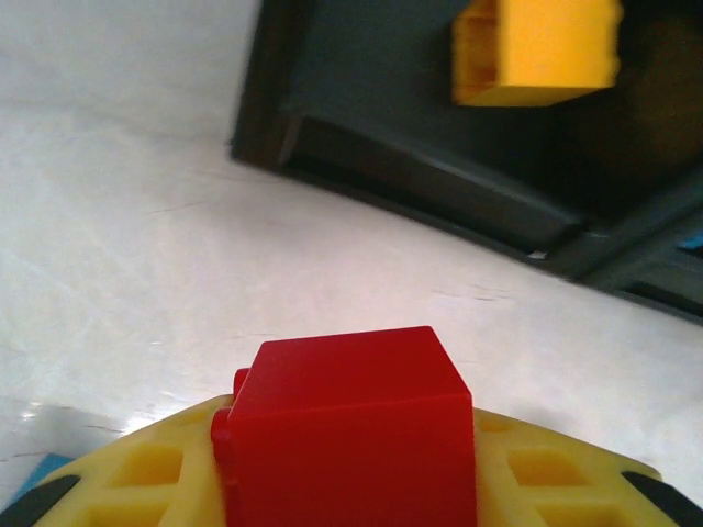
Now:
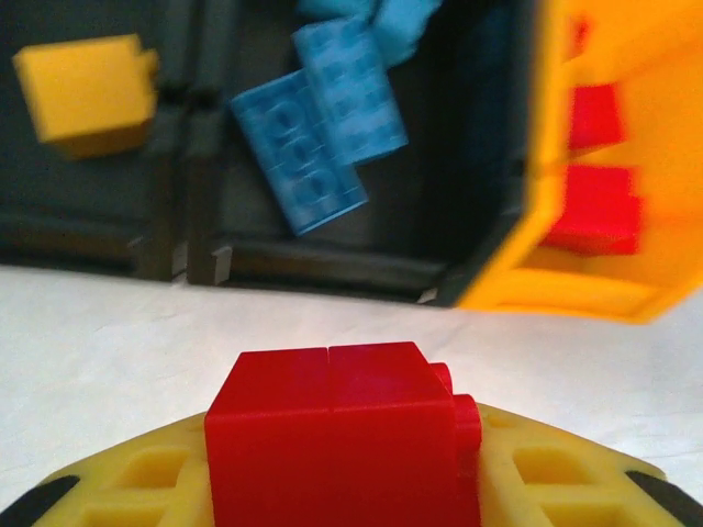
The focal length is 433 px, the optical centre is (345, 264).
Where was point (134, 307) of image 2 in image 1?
[463, 282]
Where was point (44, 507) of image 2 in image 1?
on the gripper
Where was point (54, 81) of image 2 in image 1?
[526, 18]
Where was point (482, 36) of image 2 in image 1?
out of view
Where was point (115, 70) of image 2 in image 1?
[585, 19]
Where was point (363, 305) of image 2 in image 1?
[663, 329]
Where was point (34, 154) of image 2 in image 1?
[418, 90]
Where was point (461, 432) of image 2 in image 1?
on the gripper
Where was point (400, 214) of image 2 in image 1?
out of view
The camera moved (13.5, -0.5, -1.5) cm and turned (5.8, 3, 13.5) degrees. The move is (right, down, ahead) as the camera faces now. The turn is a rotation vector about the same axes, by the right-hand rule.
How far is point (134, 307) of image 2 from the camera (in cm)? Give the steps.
In image 1: (463, 282)
Lens distortion: small
Corrected for the turn = (463, 282) rotated by (-5.8, -3, -13.5) degrees = (446, 300)
Parallax in x = 446 − 134 = 312 px
Pixels from centre = 446 − 345 = 101 px
Depth = (focal length × move right − pixels from centre × move ahead) ÷ parallax = (433 × 13.5 − 101 × (-1.5)) ÷ 312 = (5845.5 − (-151.5)) ÷ 312 = 5997 ÷ 312 = 19.2 cm
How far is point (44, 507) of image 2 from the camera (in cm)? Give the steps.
In image 1: it moves with the camera, so can't triangulate
Depth by eye ≈ 5.6 cm
